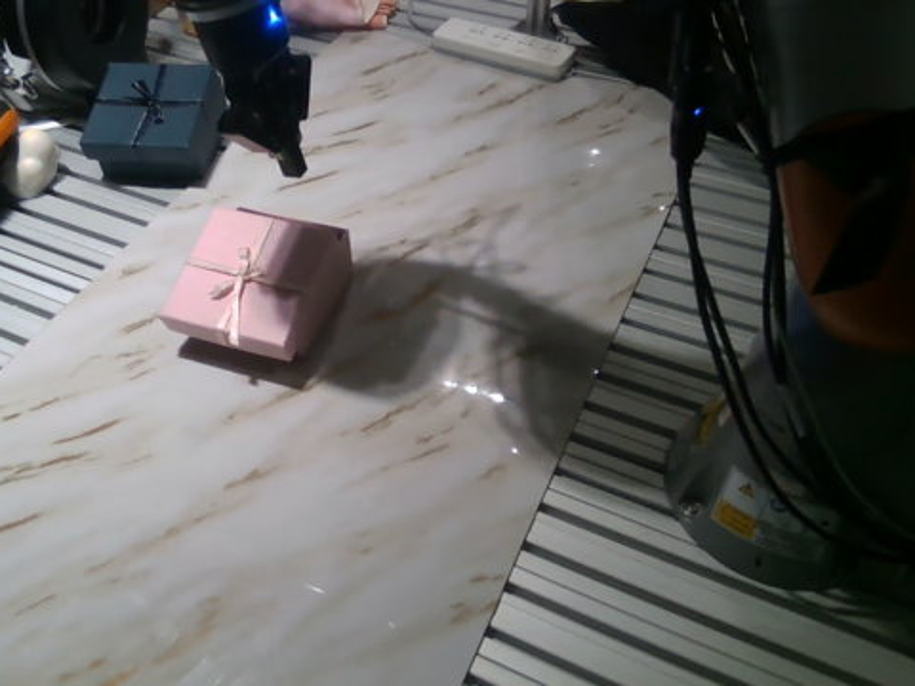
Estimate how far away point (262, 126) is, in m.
0.79
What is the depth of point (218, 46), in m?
0.72
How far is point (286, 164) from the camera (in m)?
0.82
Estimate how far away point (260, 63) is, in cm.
72.8
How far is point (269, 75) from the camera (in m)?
0.77
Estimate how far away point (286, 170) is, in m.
0.82
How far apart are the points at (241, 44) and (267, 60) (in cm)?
2.6
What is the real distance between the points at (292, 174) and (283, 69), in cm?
10.0
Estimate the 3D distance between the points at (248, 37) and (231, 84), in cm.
4.8
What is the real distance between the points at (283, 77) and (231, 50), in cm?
6.5
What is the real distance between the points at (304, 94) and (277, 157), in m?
0.06
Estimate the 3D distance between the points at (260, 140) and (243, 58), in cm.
7.3
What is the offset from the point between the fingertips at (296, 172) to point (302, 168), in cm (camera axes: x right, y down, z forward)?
0.6, -0.3, -0.2
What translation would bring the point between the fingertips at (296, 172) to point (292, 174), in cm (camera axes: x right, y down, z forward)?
-0.2, 0.5, -1.6
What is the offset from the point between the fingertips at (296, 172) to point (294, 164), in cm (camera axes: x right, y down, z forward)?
0.1, -0.3, -2.1
